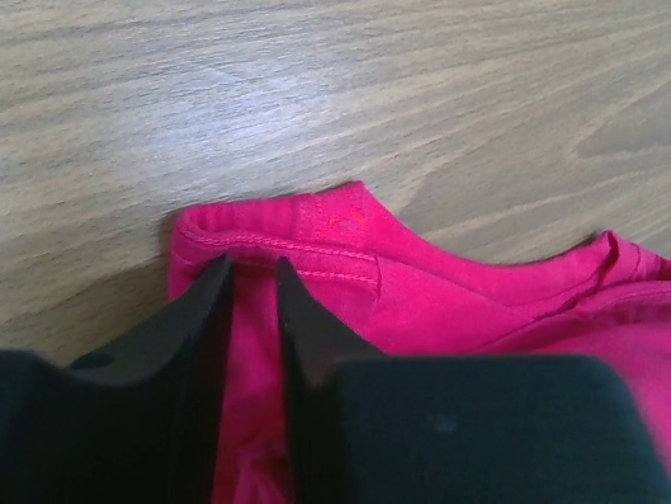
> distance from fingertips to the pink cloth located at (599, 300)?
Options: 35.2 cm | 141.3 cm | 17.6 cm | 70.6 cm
17.6 cm
